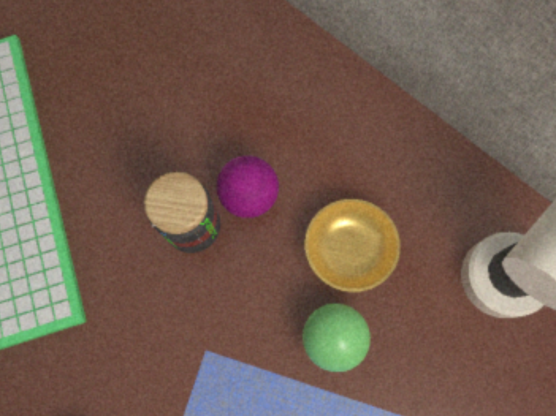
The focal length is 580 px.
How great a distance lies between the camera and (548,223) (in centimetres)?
46.9

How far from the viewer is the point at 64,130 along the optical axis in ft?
2.212

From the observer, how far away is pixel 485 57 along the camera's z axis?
68.2cm

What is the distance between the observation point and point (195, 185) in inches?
21.37

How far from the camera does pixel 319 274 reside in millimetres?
597

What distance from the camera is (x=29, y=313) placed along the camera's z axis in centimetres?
60.4

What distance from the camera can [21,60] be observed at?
68.4 cm
